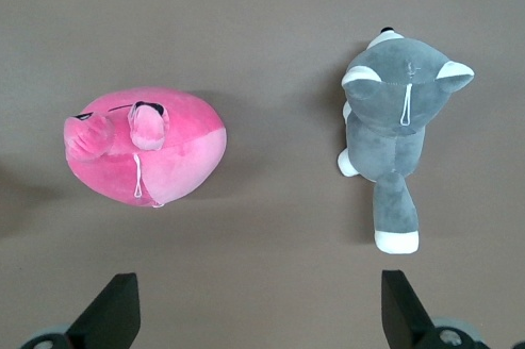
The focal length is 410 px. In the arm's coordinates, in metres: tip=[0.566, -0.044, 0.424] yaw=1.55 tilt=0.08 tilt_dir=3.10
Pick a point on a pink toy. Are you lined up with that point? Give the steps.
Pink toy: pixel (147, 144)
Where the gripper would land: (277, 158)
Gap right in the image ~ -0.124 m
Gap up in the image ~ 0.037 m
Image right, in the arm's axes = (cos(yaw), sin(yaw)) = (cos(1.55), sin(1.55)) = (0.021, 1.000)
Image up, in the arm's axes = (-sin(yaw), cos(yaw)) = (-1.000, 0.021)
Move = gap right * image right + gap up * image up = -0.124 * (0.021, 1.000) + 0.037 * (-1.000, 0.021) = (-0.040, -0.123) m
Goal = tip + move = (0.566, -0.044) + (-0.040, -0.123) = (0.526, -0.167) m
Distance to move = sqrt((-0.040)**2 + (-0.123)**2) = 0.129 m
Lined up (within 0.02 m)? 0.129 >= 0.02, so no
